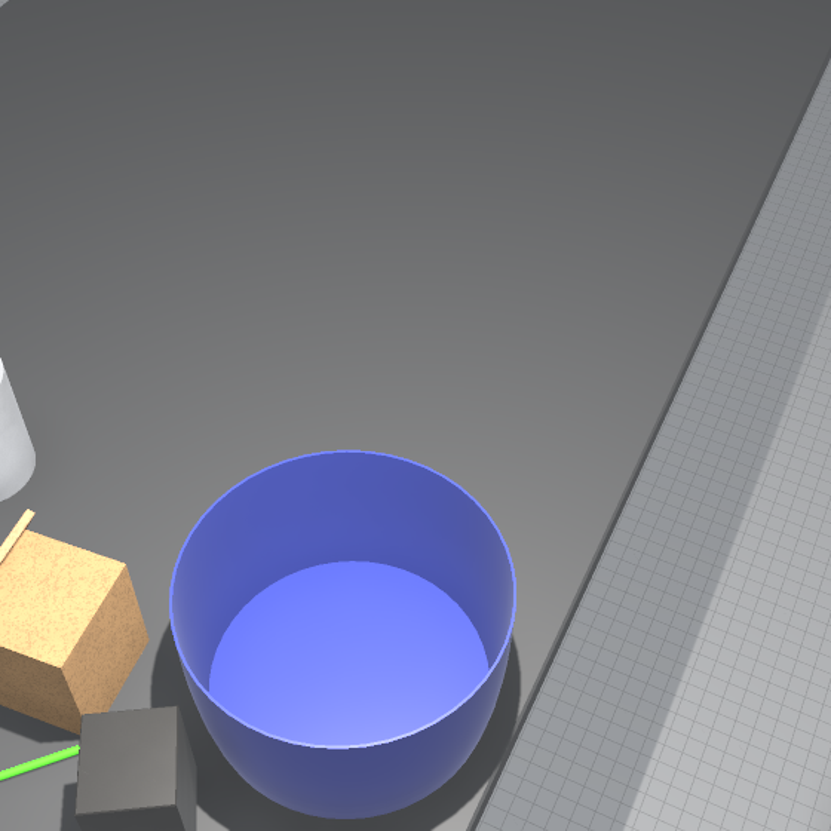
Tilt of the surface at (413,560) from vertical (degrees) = 9°
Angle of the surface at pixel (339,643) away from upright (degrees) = 90°
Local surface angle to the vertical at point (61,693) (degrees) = 0°
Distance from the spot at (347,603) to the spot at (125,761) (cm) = 21.3 centimeters
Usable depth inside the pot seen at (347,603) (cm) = 11.6 centimeters
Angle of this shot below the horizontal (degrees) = 50°
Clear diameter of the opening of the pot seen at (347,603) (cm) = 20.3 centimeters
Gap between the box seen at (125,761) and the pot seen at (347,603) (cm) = 1.1 centimeters
